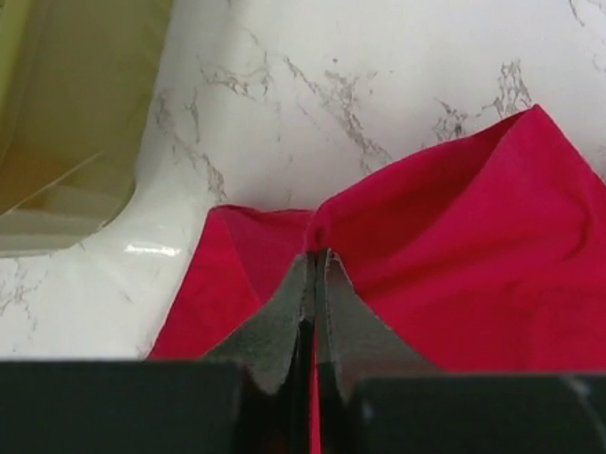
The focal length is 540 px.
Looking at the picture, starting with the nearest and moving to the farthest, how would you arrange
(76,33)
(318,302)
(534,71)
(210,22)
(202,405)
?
1. (202,405)
2. (318,302)
3. (76,33)
4. (534,71)
5. (210,22)

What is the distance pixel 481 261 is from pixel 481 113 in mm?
104

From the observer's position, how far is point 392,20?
1.112 feet

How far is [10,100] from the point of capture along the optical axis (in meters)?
0.19

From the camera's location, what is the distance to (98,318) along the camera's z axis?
1.156ft

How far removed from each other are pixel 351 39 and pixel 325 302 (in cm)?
27.2

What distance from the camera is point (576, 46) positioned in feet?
1.05

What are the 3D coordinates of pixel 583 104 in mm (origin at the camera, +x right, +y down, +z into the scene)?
(171, -75, 319)

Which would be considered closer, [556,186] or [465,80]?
[556,186]

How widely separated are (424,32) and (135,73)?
7.01 inches

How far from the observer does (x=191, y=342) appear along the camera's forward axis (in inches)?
13.13

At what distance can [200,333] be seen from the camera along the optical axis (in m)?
0.33

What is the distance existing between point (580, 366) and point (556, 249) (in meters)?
0.07

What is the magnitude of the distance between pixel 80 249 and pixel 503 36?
0.993 feet

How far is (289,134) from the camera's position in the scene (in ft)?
1.13

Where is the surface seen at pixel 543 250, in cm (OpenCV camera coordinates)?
(12.6, 1.2, 28.1)

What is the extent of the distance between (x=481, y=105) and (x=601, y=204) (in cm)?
9.6

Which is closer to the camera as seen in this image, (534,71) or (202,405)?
(202,405)

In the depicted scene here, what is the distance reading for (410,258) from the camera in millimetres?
250

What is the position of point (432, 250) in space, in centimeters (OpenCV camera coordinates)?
(6.1, 1.1, 25.2)

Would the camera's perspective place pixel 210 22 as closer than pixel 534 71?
No

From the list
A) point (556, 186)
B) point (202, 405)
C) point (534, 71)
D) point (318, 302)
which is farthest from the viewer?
point (534, 71)

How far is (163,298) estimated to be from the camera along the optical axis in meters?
0.35
